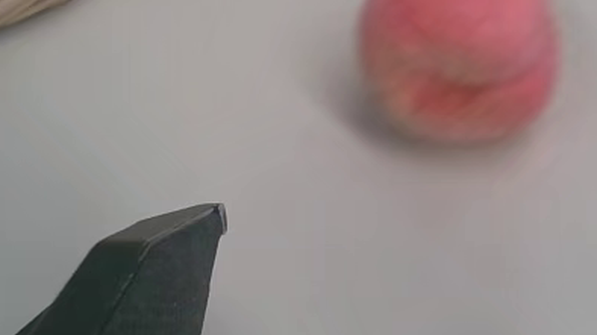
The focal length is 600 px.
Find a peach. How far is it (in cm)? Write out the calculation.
Location: (458, 35)
Endpoints: (359, 58), (551, 22)
Size in the image = √((551 − 359)² + (58 − 22)²) = 195 px
Physical size ≈ 5.4 cm
Depth = focal length × physical size ÷ size in the image = 600 × 5.4 ÷ 195 = 16.6 cm
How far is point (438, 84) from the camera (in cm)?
16.1
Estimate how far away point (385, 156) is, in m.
0.191
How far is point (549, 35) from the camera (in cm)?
16.5
